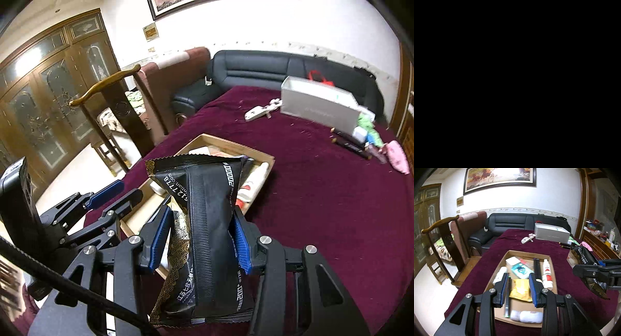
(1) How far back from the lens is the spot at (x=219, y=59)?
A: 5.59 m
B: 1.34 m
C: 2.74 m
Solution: B
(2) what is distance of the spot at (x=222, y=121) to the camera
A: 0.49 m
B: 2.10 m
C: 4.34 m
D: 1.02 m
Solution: A
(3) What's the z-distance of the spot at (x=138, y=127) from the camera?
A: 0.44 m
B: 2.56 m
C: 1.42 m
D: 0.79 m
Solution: D
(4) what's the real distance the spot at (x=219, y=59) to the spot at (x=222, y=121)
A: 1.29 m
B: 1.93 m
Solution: A
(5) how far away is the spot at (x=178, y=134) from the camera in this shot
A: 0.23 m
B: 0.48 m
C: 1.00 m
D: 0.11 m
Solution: B
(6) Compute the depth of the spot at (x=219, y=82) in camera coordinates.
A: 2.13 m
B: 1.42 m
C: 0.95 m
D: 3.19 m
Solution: B
